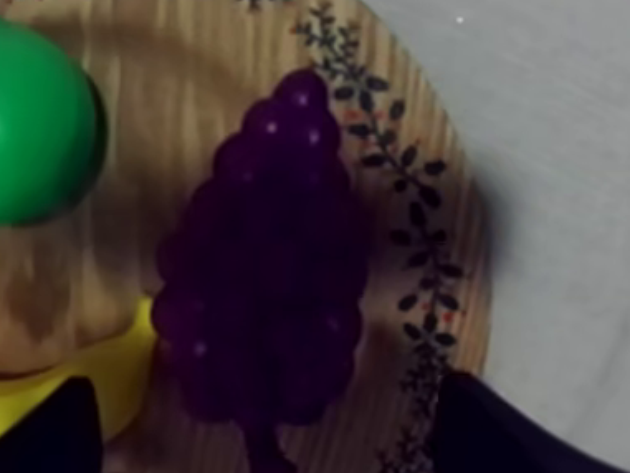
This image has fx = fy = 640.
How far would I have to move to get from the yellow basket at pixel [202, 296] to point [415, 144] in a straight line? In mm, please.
not visible
how far away is point [609, 435] from point [300, 131]
In mm, please.
186
Distance, point [85, 242] to point [258, 60]? In mm, please.
100
Point to a round wooden board, then give the depth in mm.
[146, 76], 235 mm
